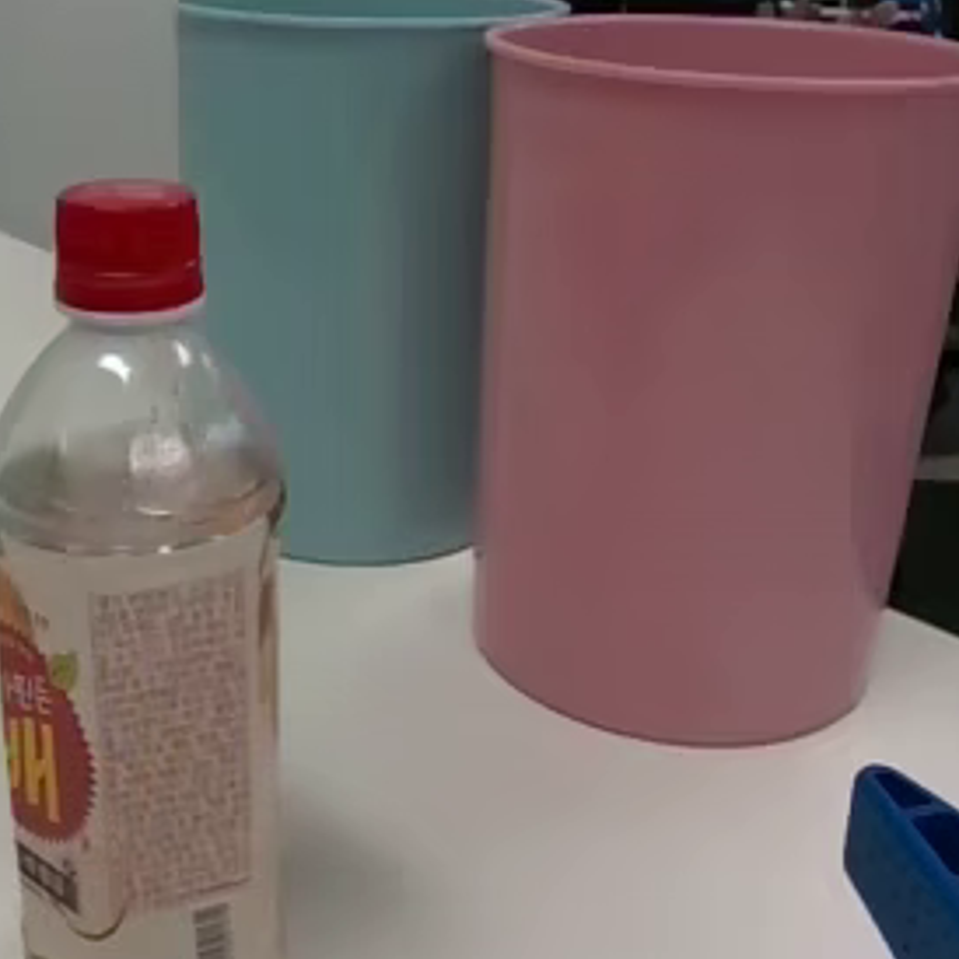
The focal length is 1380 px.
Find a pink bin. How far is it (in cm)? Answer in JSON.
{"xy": [715, 320], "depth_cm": 40.2}
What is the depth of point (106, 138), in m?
1.80
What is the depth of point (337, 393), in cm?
54.5
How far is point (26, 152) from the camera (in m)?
1.73
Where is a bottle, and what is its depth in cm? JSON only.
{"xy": [134, 519], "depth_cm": 28.6}
